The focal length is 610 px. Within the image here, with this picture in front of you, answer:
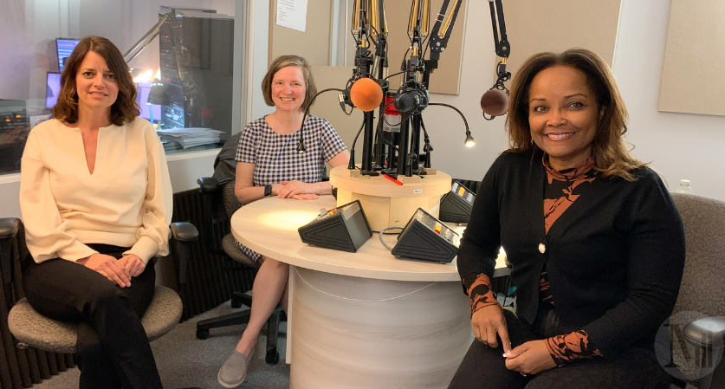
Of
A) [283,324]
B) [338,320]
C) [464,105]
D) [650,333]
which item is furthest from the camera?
[464,105]

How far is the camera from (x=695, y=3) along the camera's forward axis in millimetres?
3232

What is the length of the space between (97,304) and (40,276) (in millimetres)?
276

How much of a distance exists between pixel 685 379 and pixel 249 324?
1.55 m

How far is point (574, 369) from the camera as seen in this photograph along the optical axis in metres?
1.42

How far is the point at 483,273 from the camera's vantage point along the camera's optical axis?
1674mm

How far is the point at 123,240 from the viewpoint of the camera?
82.6 inches

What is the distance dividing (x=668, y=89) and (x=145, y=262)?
280 cm

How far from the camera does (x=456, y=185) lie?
2.30 meters

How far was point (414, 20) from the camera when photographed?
6.06 feet

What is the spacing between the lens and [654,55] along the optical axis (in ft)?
11.1

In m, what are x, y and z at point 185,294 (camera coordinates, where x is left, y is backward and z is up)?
(0.92, -3.16, -0.52)

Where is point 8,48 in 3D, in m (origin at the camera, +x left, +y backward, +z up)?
(1.37, -2.31, 0.57)

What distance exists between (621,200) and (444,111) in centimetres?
257

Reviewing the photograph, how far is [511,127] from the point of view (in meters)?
1.67

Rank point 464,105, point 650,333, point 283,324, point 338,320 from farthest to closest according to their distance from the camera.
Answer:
point 464,105, point 283,324, point 338,320, point 650,333

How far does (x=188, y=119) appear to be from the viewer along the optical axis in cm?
331

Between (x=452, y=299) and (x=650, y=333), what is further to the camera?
(x=452, y=299)

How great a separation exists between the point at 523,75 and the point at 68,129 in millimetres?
1503

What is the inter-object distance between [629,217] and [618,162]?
130 mm

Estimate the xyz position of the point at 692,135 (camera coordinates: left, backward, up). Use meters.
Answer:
(-1.76, -3.38, 0.32)

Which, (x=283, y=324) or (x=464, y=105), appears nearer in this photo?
(x=283, y=324)

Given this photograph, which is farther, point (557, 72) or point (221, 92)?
point (221, 92)
